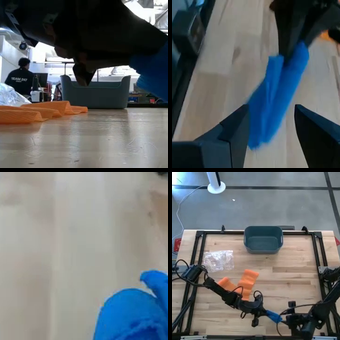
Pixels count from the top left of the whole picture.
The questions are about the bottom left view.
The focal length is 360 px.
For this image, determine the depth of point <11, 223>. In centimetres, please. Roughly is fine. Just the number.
26

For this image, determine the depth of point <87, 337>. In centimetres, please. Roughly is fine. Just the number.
20

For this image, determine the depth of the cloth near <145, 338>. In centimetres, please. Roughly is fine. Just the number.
9

